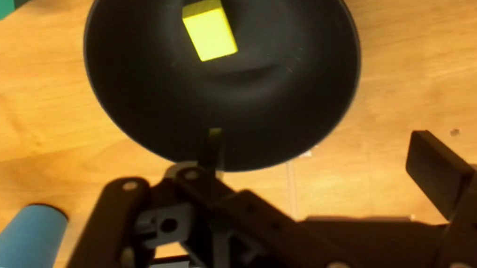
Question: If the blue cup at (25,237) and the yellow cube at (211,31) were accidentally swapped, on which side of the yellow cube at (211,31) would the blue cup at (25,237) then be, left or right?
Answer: Right

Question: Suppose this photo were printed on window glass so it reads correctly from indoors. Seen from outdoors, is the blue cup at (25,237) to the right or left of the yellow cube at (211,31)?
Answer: Right

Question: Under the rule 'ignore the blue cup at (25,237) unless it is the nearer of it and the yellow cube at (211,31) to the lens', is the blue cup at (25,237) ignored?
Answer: Yes

